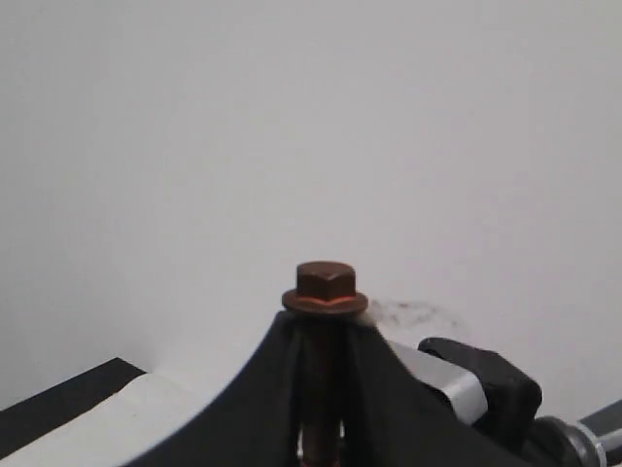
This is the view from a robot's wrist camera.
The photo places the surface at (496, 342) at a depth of 64 cm.
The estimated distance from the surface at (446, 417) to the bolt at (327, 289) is 4 cm.
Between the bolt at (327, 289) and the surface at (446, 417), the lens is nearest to the surface at (446, 417).
